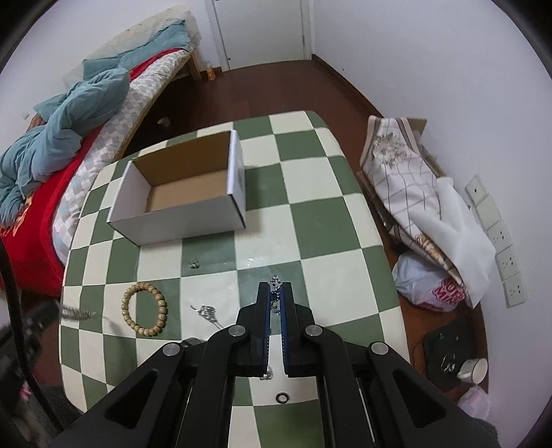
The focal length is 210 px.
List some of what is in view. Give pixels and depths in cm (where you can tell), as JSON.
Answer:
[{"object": "silver necklace", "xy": [275, 279]}, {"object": "earring", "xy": [193, 264], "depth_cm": 25.6}, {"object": "wooden bead bracelet", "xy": [144, 309]}, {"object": "black ring", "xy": [282, 398]}]

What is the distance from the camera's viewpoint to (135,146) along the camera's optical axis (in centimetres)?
120.1

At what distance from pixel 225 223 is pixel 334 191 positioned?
15.4cm

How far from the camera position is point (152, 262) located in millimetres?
264

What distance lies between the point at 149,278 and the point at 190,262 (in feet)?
0.23

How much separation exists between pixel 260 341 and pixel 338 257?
0.19m

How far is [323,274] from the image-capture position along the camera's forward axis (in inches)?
9.28

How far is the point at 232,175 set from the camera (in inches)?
8.70

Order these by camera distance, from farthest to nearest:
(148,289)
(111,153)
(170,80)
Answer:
(170,80), (111,153), (148,289)

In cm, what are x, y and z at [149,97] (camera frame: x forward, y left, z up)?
(71.2, 58.3, 64.1)

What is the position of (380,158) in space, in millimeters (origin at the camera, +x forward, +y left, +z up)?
(582, -335, 239)

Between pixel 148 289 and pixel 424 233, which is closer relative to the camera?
pixel 148 289

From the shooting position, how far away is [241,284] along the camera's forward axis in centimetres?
24.0

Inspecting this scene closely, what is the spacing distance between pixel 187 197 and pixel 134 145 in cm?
140.8

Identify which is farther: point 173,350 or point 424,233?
point 424,233

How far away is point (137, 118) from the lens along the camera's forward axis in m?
0.62

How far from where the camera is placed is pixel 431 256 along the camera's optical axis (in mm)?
460

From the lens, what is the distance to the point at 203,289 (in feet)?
0.79
